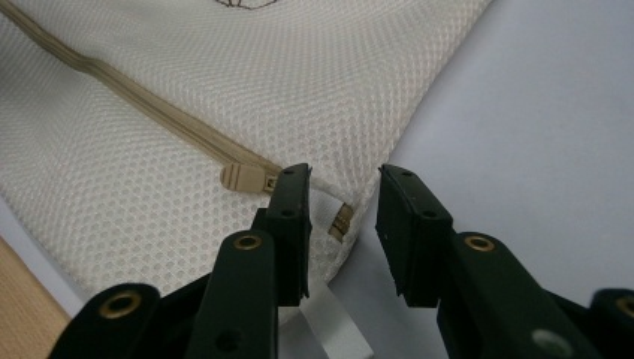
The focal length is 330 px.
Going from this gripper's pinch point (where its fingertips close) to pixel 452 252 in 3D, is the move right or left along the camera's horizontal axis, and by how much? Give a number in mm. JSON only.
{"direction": "right", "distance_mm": 18}

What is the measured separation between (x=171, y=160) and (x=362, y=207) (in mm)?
76

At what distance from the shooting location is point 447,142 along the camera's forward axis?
0.452 feet

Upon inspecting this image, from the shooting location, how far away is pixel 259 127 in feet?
0.393

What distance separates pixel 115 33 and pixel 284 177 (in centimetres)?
16.8

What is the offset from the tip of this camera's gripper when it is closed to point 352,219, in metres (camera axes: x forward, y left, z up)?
(-0.007, -0.003, -0.006)

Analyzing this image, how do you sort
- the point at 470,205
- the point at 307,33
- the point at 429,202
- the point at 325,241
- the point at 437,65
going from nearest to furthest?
the point at 429,202 → the point at 325,241 → the point at 470,205 → the point at 437,65 → the point at 307,33

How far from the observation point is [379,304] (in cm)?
11.3

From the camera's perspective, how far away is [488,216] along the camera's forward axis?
120 mm

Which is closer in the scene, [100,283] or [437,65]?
[100,283]

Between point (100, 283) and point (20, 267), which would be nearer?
point (100, 283)

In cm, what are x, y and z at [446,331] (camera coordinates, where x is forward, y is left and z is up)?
(6.7, -2.7, -3.2)

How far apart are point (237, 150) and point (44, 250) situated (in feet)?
0.263

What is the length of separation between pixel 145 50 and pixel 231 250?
6.12 inches

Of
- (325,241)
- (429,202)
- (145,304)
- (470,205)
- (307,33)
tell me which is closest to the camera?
(145,304)

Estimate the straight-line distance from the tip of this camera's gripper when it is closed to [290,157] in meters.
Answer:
0.022

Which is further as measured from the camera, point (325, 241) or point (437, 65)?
point (437, 65)

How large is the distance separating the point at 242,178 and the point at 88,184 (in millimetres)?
69

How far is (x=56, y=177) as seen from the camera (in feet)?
0.437

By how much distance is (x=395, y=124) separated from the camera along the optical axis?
121 mm

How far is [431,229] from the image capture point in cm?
6.9

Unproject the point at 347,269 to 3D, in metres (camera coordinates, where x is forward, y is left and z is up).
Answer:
(0.106, -0.010, -0.030)

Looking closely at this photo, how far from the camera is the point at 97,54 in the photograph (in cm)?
17.6

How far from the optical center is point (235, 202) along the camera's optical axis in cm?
11.0

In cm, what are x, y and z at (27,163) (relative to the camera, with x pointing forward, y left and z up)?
(14.7, 13.1, 0.7)

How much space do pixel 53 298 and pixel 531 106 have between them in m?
0.218

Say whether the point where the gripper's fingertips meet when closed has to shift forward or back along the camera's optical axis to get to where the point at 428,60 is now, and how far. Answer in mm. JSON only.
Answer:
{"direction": "forward", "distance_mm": 26}
